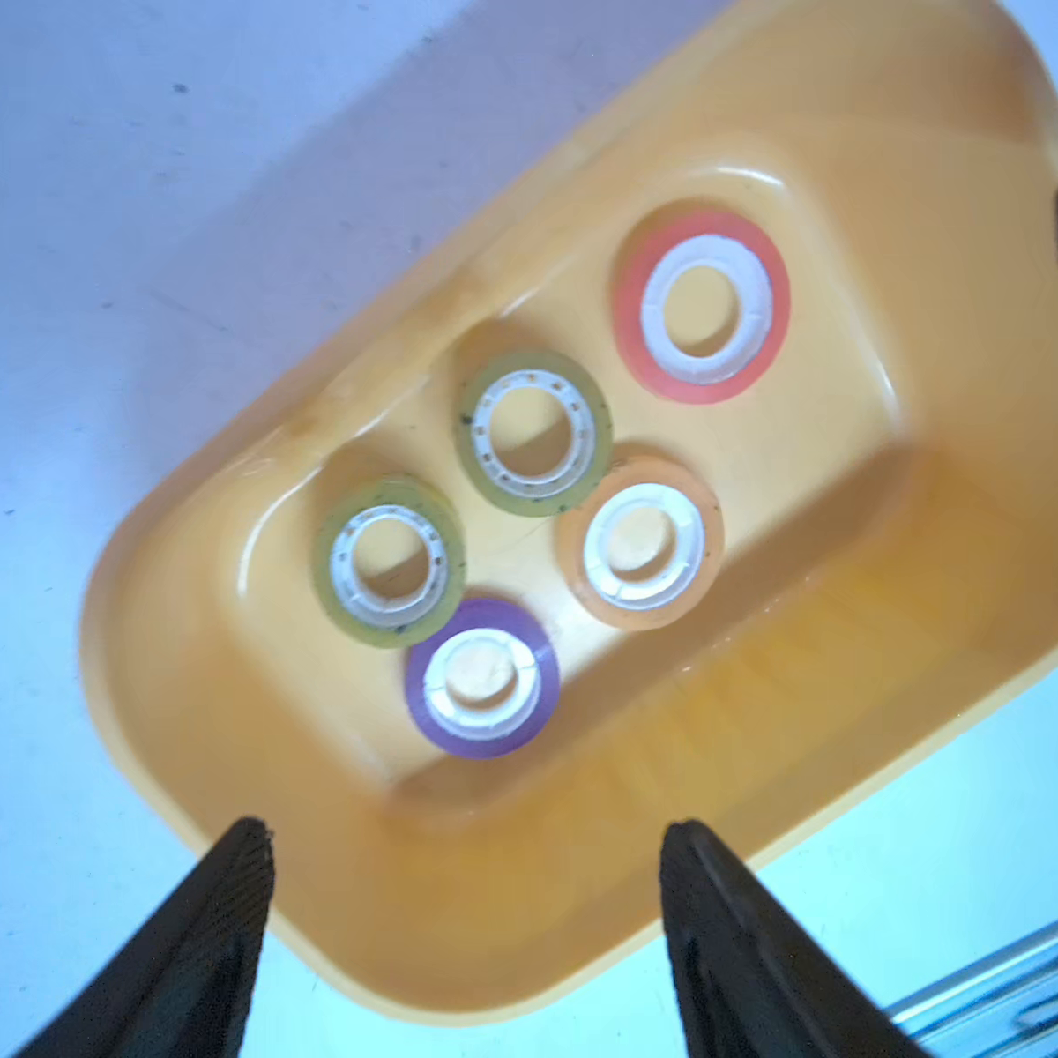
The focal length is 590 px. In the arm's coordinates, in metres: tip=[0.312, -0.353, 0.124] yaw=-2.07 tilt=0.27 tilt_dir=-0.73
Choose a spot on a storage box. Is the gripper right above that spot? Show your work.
Storage box: at (758, 732)
Going straight down, the gripper lands at: (441, 624)
Error right in the image ≈ 0.094 m
Error up in the image ≈ -0.025 m
Image right, in the arm's axes = (cos(yaw), sin(yaw)) = (cos(-2.07), sin(-2.07)) = (-0.479, -0.878)
Image up, in the arm's axes = (-sin(yaw), cos(yaw)) = (0.878, -0.479)
Move = error right × image right + error up × image up = 0.094 × (-0.479, -0.878) + (-0.025) × (0.878, -0.479) = (-0.067, -0.071) m
Target = tip + move = (0.312, -0.353) + (-0.067, -0.071) = (0.245, -0.424) m
Length of the move = √((-0.067)² + (-0.071)²) = 0.098 m
Lined up (within 0.02 m)? 0.098 ≥ 0.02, so no
